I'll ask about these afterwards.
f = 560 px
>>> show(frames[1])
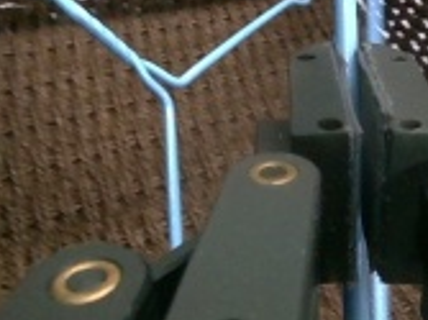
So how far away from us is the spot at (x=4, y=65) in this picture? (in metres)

Looks like 0.314 m.

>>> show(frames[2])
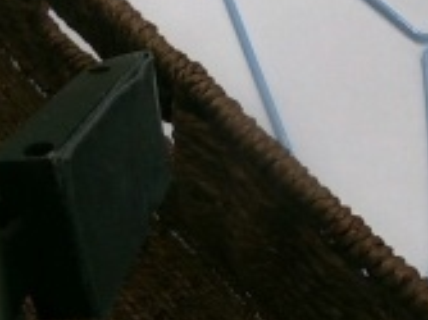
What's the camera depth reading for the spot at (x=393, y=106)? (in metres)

Maybe 0.285 m.

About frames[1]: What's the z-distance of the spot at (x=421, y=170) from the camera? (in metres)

It's roughly 0.083 m from the lens.

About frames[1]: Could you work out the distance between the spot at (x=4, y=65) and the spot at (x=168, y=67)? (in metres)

Roughly 0.084 m.

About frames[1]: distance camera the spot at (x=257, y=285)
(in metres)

The spot at (x=257, y=285) sits about 0.060 m away.

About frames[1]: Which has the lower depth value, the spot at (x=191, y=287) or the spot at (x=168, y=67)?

The closer one is the spot at (x=191, y=287).

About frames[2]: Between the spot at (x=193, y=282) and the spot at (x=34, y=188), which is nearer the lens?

The spot at (x=34, y=188), by the look of it.

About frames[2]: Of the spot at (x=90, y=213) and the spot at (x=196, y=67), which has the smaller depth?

Going with the spot at (x=90, y=213).

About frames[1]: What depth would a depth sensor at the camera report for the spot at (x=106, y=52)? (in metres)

0.329 m, roughly.

